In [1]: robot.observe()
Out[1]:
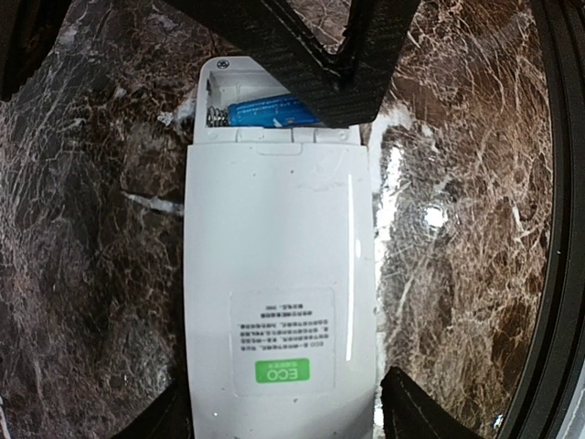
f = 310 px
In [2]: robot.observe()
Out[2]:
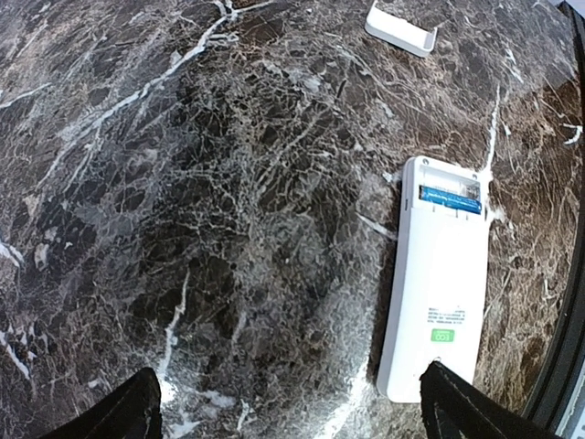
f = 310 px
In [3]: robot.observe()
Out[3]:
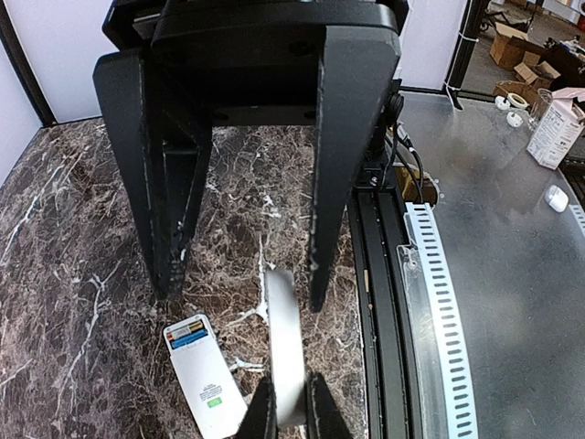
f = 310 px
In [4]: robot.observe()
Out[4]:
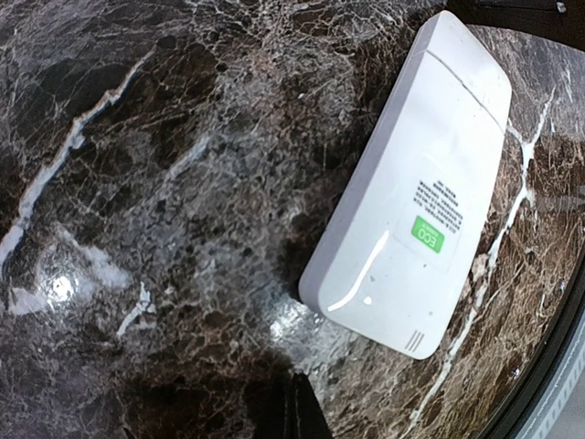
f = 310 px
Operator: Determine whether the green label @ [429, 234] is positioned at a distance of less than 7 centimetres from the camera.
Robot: No.
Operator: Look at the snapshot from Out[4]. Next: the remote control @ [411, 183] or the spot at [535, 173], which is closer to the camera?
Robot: remote control @ [411, 183]
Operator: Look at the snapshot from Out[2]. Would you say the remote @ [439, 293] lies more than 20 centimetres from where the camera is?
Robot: No.
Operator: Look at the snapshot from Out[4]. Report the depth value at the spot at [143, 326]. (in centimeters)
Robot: 8.3
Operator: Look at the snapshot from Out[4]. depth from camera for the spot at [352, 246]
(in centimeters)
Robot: 8.4
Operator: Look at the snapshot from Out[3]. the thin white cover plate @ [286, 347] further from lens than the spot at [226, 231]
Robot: No.
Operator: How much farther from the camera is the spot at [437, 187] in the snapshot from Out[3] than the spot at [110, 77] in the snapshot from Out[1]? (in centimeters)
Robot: 34.2
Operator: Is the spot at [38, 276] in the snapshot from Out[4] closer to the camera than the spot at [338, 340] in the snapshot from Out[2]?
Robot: Yes.
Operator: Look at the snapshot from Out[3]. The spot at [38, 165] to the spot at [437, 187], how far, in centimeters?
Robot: 76.5
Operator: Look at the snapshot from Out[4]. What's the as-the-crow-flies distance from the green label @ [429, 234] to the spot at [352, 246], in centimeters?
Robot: 2.9
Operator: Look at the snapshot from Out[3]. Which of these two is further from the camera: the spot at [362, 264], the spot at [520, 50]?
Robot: spot at [520, 50]
